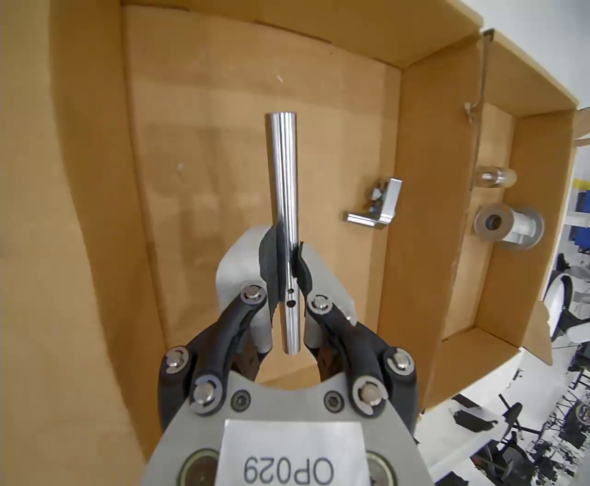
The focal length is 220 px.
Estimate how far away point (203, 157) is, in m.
0.133
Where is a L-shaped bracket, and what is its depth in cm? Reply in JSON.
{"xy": [374, 210], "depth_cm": 18.5}
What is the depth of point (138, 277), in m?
0.111
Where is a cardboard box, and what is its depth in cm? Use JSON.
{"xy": [91, 230], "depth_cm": 7.4}
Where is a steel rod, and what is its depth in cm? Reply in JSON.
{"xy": [283, 175], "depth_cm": 10.5}
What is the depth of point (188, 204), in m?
0.136
